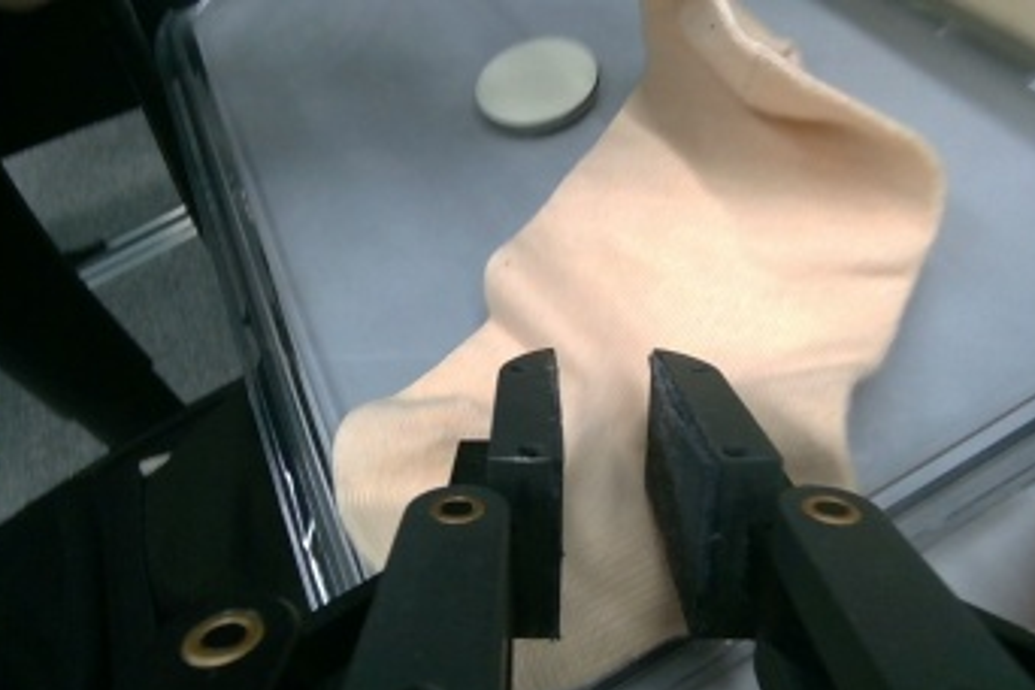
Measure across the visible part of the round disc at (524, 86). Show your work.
Physical size ≈ 3.6 cm
Endpoints: (476, 86), (597, 86)
Apparent size = 597 − 476 = 121 px
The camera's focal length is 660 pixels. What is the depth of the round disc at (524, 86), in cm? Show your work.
Depth = focal length × physical size ÷ apparent size = 660 × 3.6 ÷ 121 = 19.6 cm
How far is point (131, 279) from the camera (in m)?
1.199
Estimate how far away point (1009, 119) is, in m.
0.154
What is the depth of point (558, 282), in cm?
13.0
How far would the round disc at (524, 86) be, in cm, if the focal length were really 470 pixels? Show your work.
Depth = focal length × physical size ÷ apparent size = 470 × 3.6 ÷ 121 = 14.0 cm
